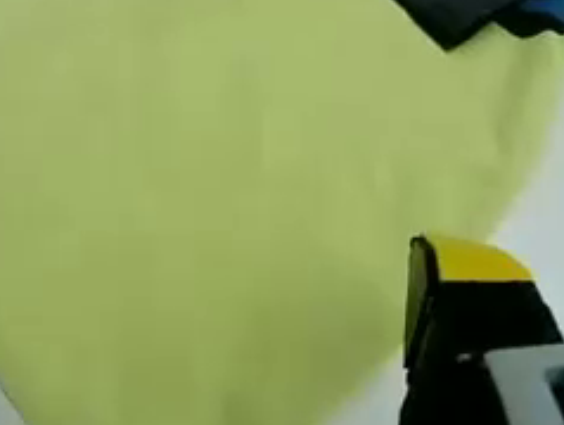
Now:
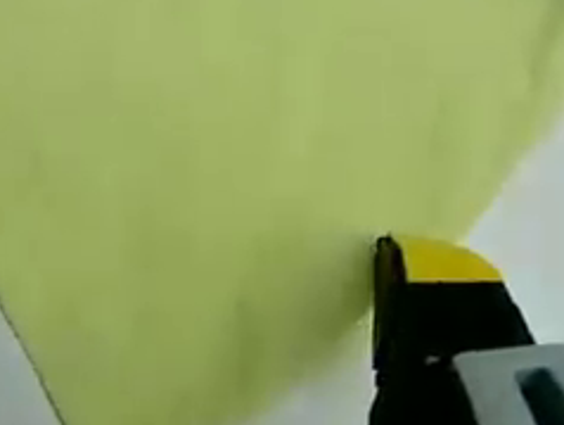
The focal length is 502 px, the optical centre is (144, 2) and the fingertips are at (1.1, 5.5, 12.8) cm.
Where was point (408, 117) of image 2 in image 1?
[375, 204]
